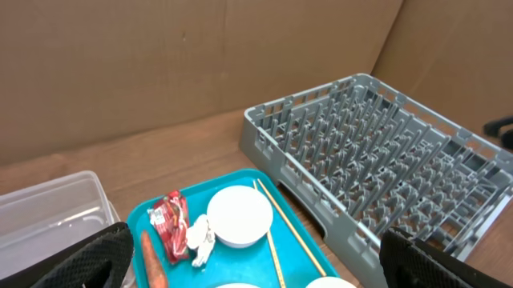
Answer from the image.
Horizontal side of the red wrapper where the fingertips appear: right
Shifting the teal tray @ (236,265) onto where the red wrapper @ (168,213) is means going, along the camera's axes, 133 mm to the left, 79 mm up and 45 mm forward.
